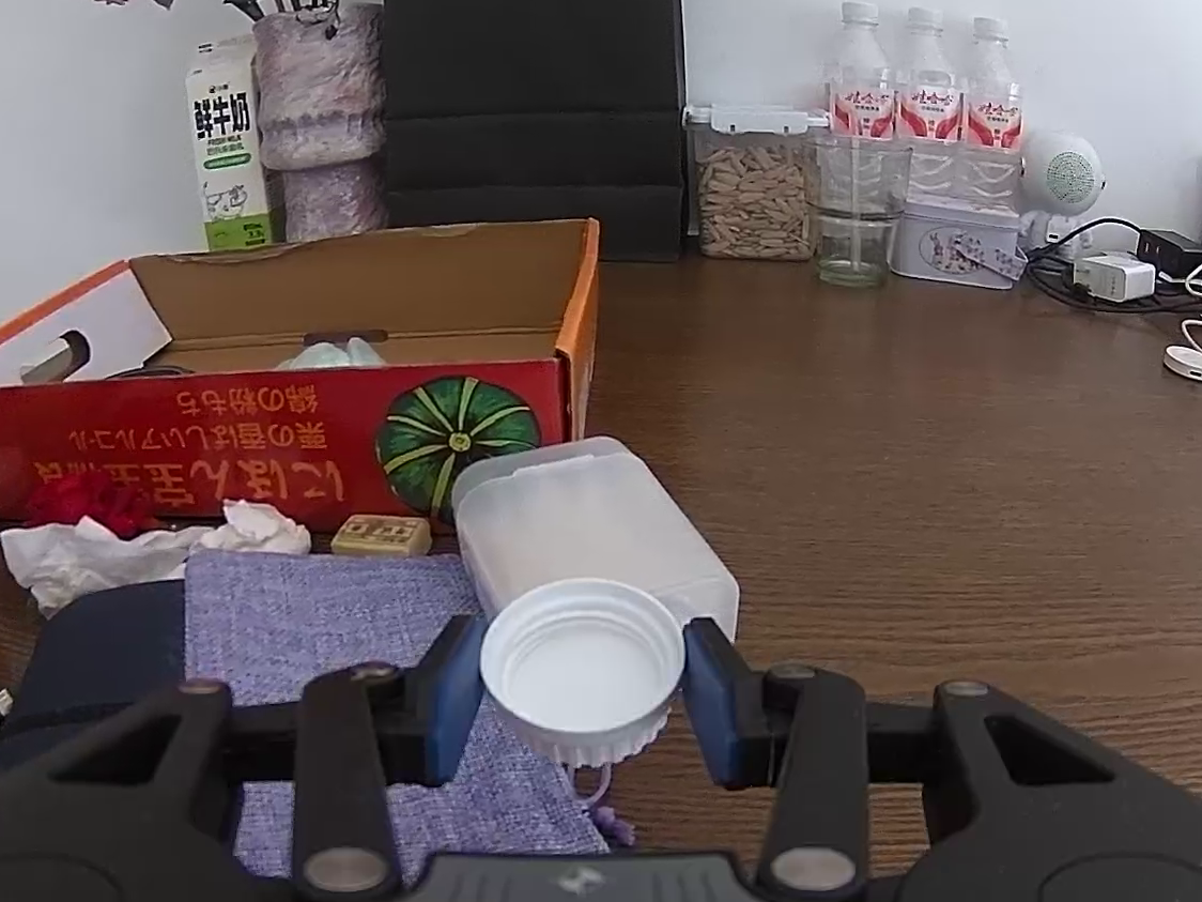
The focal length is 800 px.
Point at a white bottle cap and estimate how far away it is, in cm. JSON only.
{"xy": [582, 663], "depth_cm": 12.2}
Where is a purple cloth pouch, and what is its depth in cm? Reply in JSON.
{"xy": [335, 617], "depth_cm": 23.2}
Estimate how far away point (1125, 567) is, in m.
0.253
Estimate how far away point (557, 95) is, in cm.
60.5
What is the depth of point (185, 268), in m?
0.482
